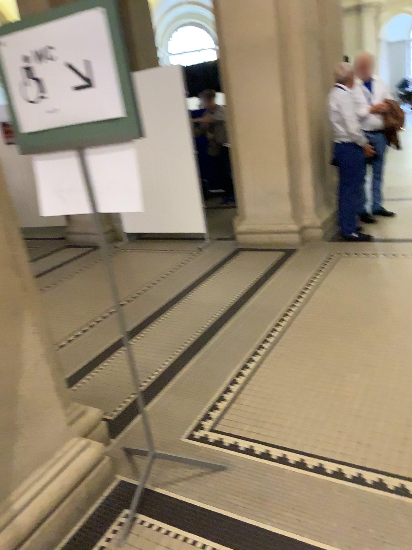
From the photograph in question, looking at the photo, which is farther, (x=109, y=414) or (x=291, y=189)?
(x=291, y=189)

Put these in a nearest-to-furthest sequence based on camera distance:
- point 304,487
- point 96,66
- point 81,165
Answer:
point 96,66 < point 81,165 < point 304,487

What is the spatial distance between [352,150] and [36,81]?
3.51 meters

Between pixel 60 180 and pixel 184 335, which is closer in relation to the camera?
pixel 60 180

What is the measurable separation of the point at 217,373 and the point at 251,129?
109 inches

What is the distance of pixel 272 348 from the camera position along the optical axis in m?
2.88

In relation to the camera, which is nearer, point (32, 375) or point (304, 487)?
point (32, 375)

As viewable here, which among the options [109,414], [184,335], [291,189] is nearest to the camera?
[109,414]

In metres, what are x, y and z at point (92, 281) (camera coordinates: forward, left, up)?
(4.64, 1.16, -0.08)

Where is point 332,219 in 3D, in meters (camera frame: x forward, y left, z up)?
(4.97, -1.37, 0.59)

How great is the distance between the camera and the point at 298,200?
4750mm

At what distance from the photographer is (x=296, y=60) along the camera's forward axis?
171 inches

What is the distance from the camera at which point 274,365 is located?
269 cm

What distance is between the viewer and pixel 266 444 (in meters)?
2.09

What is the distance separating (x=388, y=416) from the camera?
2135mm

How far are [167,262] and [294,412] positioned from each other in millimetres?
2816

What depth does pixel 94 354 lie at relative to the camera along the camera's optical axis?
313cm

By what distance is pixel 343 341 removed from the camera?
9.27 feet

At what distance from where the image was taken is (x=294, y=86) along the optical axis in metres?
4.40

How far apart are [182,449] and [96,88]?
1602mm

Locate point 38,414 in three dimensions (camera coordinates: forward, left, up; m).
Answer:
(1.75, 0.64, -0.54)

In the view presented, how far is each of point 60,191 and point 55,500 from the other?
117 centimetres

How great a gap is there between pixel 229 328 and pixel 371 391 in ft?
3.70
